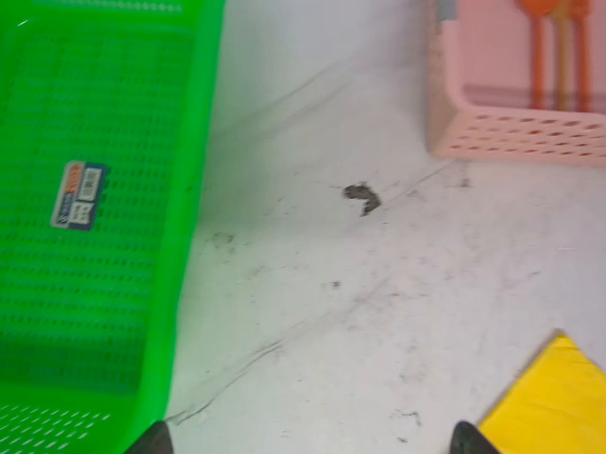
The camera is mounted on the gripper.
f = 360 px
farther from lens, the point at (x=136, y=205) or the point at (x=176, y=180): the point at (x=136, y=205)
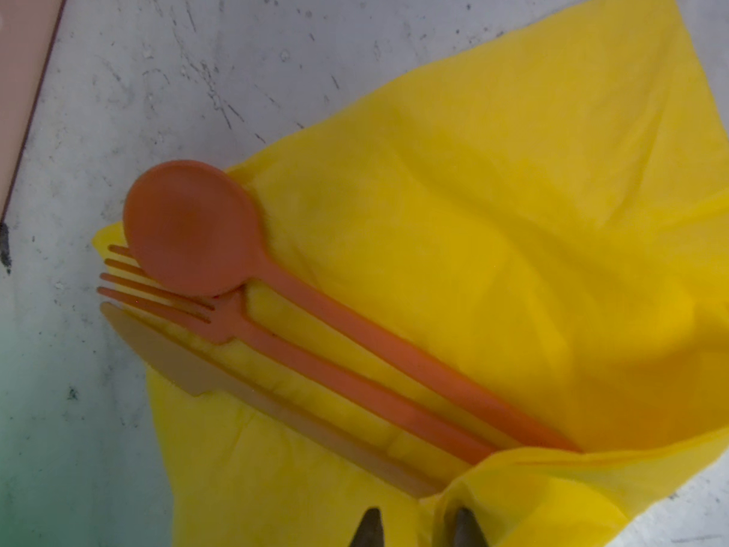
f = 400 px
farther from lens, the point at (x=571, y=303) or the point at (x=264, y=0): the point at (x=264, y=0)
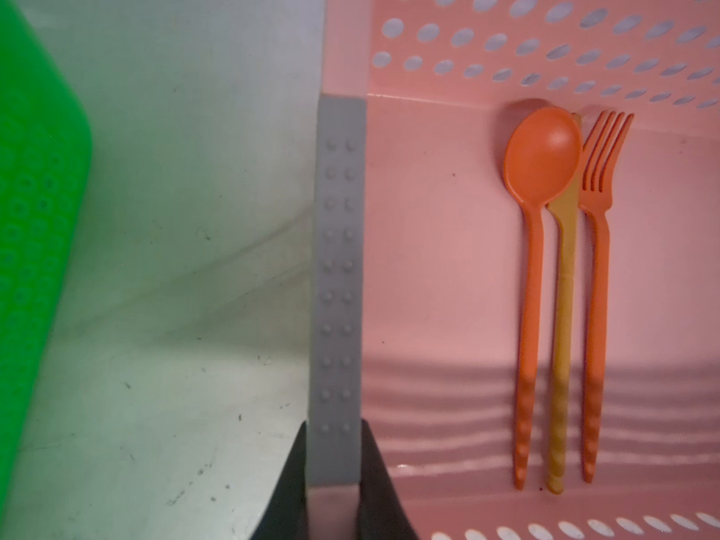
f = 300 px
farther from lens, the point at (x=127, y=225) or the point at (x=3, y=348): the point at (x=127, y=225)
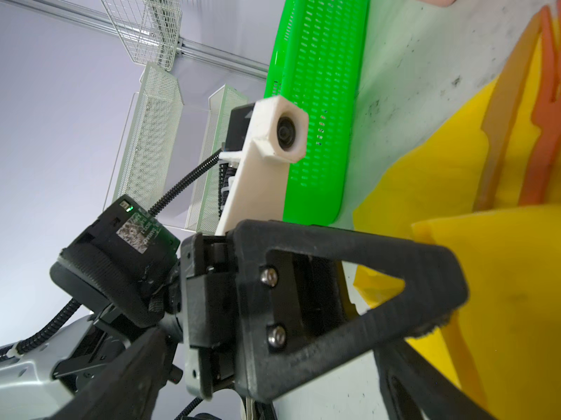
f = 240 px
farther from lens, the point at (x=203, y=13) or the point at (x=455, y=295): the point at (x=203, y=13)
